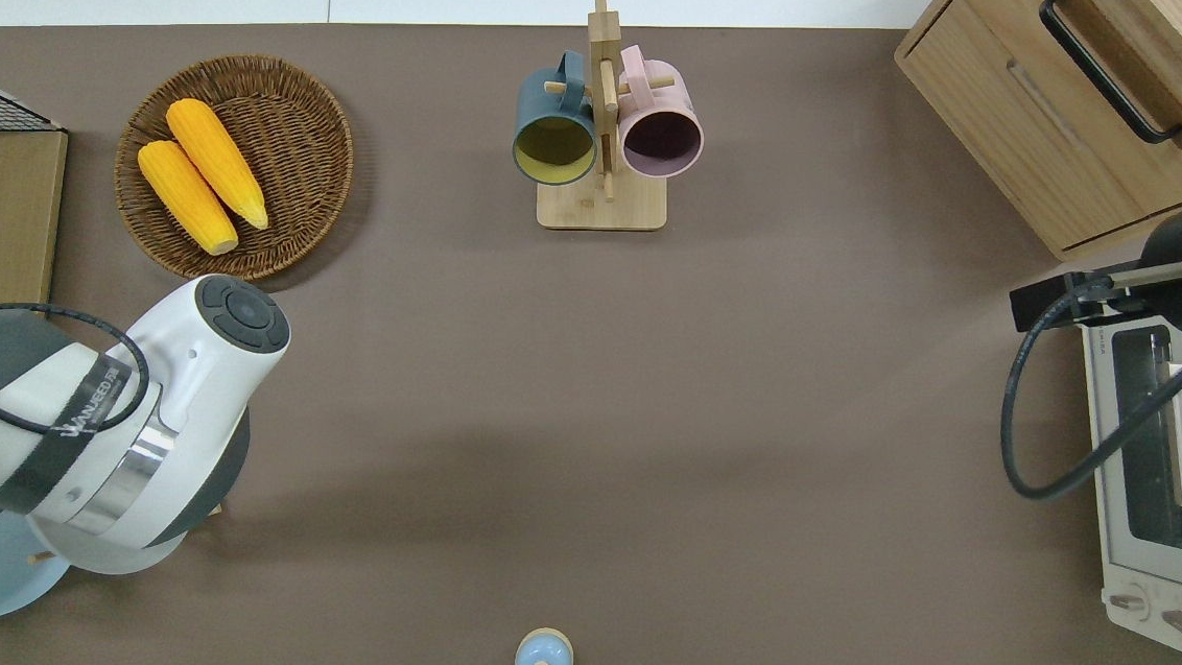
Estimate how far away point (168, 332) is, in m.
0.469
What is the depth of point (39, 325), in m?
0.420
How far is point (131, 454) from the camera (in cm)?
42.3
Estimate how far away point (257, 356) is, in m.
0.482
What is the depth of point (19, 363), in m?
0.396
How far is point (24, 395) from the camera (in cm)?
39.3
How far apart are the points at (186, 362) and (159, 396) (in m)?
0.025
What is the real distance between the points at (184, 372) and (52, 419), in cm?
7.0
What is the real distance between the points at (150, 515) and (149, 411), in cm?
6.1
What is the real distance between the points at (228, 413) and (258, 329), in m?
0.058
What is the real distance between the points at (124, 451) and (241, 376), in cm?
7.7
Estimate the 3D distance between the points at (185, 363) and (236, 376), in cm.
3.0
